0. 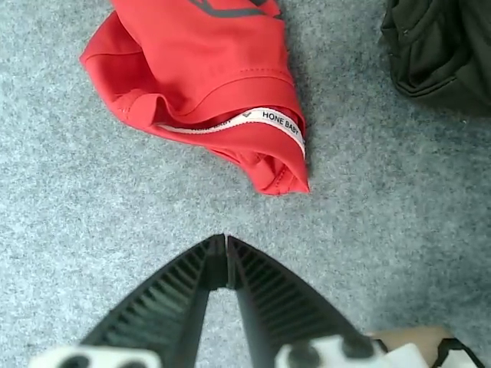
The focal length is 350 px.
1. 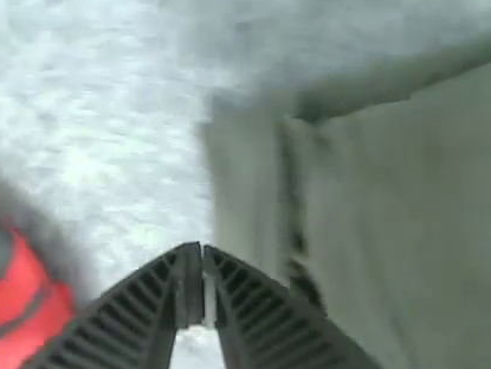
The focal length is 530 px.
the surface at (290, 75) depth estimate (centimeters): 17.3
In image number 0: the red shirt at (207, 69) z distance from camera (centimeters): 19.8
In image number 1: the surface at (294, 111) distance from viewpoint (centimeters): 17.7
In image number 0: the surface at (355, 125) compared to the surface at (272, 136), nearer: surface at (272, 136)
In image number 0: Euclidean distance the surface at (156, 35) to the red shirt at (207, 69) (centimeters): 3.5
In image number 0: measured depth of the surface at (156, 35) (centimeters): 19.6
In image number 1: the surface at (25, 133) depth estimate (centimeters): 17.8
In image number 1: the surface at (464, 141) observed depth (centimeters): 18.1
